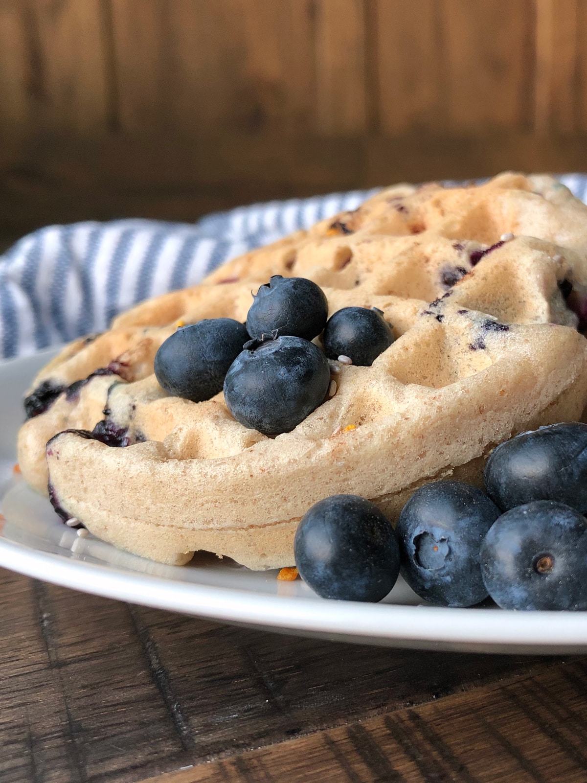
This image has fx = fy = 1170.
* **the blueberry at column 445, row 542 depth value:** 146 mm
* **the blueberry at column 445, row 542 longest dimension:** 15 mm
